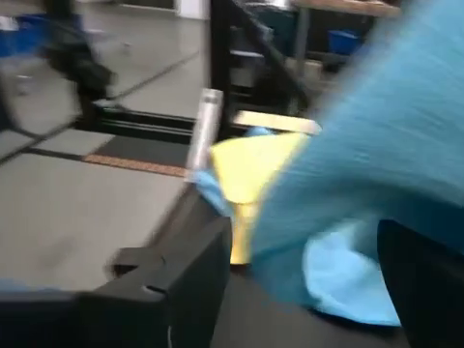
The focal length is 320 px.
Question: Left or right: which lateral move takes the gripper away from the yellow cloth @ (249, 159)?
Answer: Right.

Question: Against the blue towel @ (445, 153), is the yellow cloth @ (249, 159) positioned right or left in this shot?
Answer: Left.

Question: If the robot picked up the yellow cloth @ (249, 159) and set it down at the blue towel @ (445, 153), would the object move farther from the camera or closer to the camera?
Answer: Closer.

